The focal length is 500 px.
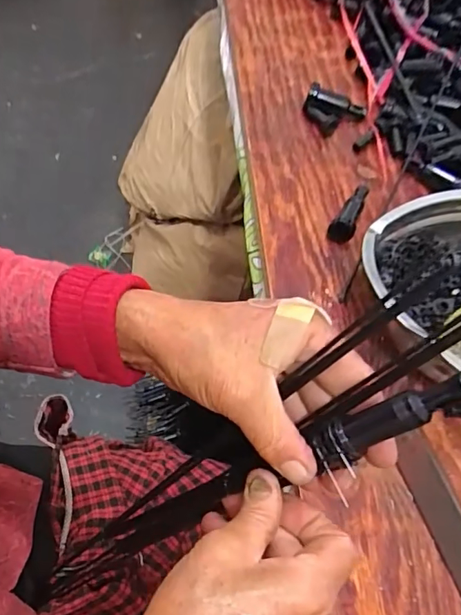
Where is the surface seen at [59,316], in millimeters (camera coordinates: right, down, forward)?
(-104, 7, 288)

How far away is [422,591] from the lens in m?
0.377

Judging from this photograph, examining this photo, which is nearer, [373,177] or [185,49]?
[373,177]

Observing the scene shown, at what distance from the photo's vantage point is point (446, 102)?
678 mm

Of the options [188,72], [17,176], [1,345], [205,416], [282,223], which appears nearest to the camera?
[1,345]

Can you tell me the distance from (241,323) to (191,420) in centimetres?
95.0

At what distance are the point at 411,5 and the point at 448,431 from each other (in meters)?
0.524

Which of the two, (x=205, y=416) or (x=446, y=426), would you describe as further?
(x=205, y=416)

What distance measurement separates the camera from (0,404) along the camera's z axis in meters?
1.143

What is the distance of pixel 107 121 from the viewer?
6.033 feet

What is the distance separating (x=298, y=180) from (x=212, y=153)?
42.3cm

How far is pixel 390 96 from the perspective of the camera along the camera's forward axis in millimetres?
679

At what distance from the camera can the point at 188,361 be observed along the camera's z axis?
0.261 metres

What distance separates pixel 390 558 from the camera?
0.386 metres

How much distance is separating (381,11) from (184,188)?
39.8 cm

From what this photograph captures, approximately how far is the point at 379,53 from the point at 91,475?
59.4 cm

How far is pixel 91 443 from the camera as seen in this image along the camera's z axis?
55.9 cm

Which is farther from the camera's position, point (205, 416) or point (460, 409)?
point (205, 416)

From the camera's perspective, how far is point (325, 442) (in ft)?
0.875

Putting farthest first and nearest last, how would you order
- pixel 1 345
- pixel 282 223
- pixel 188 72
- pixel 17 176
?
pixel 17 176 > pixel 188 72 > pixel 282 223 > pixel 1 345

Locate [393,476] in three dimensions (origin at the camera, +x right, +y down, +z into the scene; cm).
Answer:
(12.7, 14.5, 42.6)

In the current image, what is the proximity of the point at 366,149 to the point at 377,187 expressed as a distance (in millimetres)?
49

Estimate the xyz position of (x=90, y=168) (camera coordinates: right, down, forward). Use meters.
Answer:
(-0.516, -0.456, 1.822)
